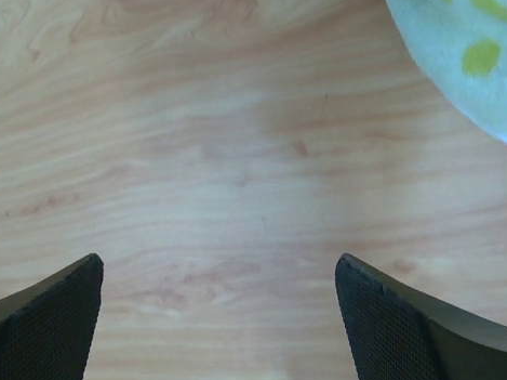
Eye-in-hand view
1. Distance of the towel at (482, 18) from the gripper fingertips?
Around 0.13 meters.
